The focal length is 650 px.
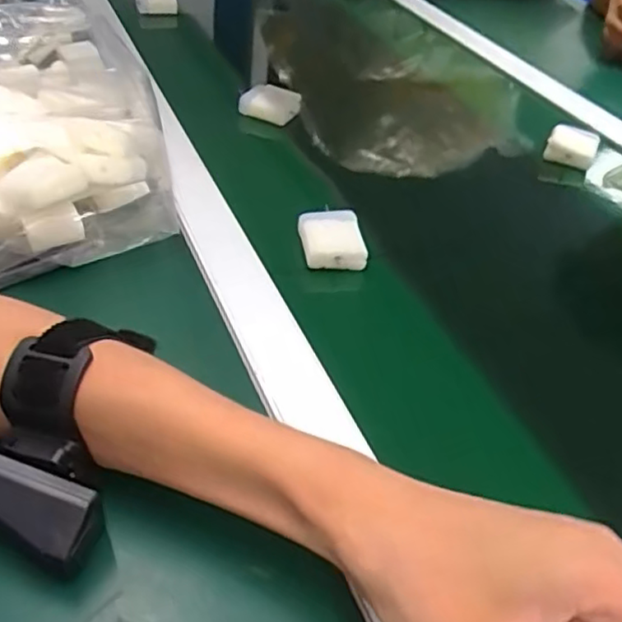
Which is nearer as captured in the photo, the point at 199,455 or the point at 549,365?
the point at 199,455

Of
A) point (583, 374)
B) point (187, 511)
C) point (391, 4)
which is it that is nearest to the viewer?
point (187, 511)

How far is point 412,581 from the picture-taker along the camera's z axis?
220 millimetres

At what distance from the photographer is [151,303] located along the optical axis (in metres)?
0.434

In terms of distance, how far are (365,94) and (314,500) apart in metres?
0.940

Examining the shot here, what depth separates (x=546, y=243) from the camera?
104.7 centimetres

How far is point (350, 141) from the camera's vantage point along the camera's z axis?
3.726ft

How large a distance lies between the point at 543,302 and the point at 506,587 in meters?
0.914

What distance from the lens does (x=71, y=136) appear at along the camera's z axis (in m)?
0.434

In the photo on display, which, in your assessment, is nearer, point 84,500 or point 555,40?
point 84,500

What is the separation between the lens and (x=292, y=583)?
0.284m

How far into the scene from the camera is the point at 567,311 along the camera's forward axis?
3.445ft

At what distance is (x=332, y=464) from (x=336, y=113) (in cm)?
95.1

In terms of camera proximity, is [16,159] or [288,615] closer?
[288,615]

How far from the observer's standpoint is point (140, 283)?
0.433 meters

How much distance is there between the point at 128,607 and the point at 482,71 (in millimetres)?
1027

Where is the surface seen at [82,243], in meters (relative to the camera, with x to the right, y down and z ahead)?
(-0.154, -0.046, 0.427)

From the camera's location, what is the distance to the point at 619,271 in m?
0.997

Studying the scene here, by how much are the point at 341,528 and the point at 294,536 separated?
0.096 ft

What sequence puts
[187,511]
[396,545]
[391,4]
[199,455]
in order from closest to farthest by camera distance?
1. [396,545]
2. [199,455]
3. [187,511]
4. [391,4]

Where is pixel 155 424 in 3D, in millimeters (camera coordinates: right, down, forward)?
(-64, 47, 265)

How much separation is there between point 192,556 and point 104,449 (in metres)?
0.062

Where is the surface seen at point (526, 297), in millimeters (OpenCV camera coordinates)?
(347, -22, 1070)
